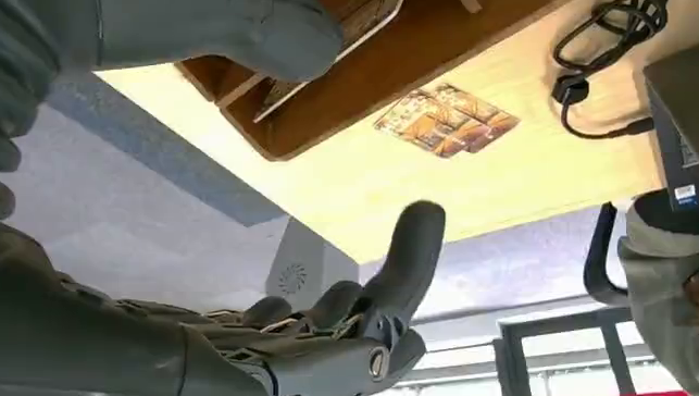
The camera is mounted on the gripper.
* **distance camera to the point at (454, 193):** 487 mm
* **depth at the point at (647, 174):** 470 mm
* **the point at (604, 107) to the point at (647, 174) straight line:** 139 mm
* **farther from viewpoint the point at (604, 107) vs the point at (491, 299):** the point at (491, 299)
* **foreground pick, the point at (522, 359) vs the point at (597, 15):** the point at (597, 15)
* **measured distance the point at (491, 299) to the point at (522, 359):** 658 mm
* **camera depth of the point at (565, 296):** 3257 mm
* **the point at (597, 15) → the point at (565, 296) length:** 3344 mm
